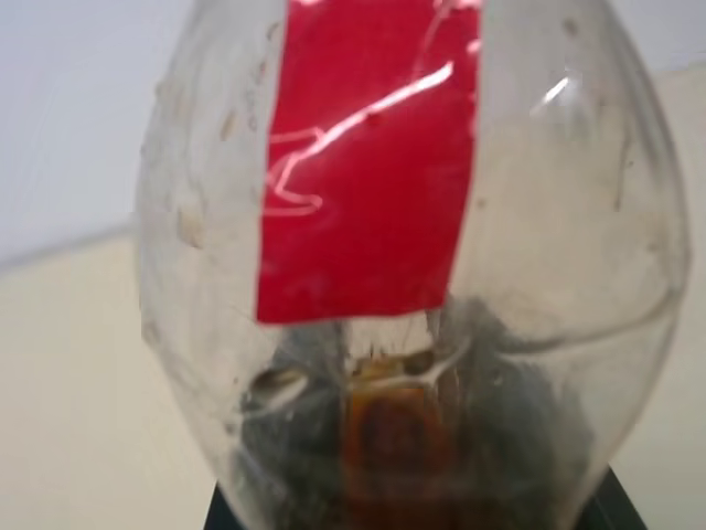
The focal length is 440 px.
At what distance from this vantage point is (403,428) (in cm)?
12.2

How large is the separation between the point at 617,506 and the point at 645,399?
0.176 m

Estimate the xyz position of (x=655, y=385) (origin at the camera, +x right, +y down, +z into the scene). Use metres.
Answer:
(0.160, 0.063, 0.227)

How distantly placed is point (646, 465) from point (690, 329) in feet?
0.337

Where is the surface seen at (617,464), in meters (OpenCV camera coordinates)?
(0.124, 0.092, 0.201)

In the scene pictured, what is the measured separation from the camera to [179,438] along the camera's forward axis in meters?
0.255

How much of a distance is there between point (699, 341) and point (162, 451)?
0.315m

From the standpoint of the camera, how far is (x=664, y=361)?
0.239 m

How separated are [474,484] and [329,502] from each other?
0.023 metres

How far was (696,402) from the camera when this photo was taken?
0.217 meters

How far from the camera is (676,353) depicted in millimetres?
243

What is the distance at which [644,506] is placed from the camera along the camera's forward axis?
183mm

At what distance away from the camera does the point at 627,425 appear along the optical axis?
20.1 centimetres

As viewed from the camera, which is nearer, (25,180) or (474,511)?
(474,511)

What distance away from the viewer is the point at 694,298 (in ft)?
0.887

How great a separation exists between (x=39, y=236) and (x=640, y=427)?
1.903 feet

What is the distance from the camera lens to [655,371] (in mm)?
220

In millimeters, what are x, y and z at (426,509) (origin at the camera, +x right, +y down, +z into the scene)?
(10, 34, 60)

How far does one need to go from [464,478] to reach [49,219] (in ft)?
1.809
